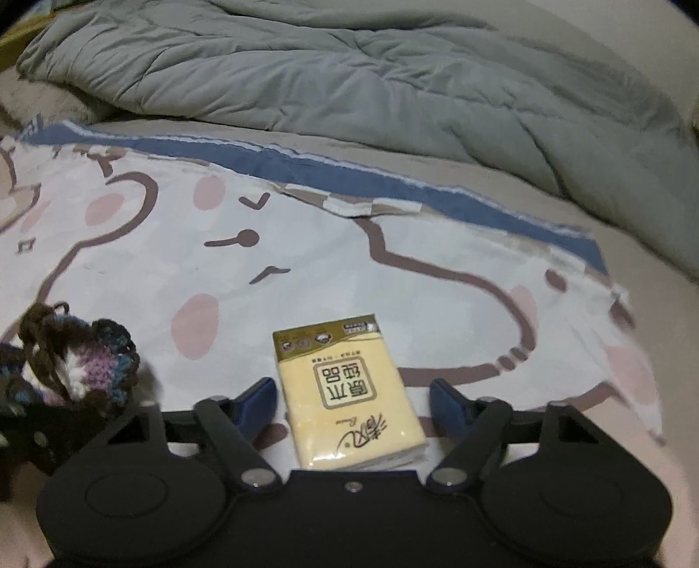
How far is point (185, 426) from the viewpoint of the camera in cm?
8.2

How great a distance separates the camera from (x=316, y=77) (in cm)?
37.2

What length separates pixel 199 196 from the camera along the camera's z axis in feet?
0.77

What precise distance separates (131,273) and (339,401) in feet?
0.53

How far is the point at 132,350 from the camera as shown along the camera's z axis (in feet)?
0.37

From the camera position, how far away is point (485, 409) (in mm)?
89

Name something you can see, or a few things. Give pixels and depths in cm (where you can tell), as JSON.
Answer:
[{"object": "yellow tissue pack", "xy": [347, 398], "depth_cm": 13.0}, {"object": "rumpled grey duvet", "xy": [349, 74], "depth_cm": 37.5}, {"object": "pouch", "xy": [78, 362]}]

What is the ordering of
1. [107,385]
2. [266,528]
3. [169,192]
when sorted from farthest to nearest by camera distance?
[169,192] > [107,385] > [266,528]

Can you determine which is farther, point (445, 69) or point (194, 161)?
point (445, 69)

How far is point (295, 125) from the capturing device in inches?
15.48

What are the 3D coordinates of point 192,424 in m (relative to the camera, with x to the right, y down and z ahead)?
(-0.048, 0.036, 0.083)

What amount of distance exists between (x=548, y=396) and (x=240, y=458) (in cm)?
16.8

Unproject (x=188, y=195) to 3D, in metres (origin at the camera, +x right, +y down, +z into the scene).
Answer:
(-0.138, -0.088, 0.232)

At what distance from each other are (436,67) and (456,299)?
15.44 inches

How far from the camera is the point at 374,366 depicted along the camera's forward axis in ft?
0.47

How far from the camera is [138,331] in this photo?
15.4cm

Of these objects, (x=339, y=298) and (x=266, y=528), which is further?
(x=339, y=298)

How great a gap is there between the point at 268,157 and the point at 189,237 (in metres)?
0.15
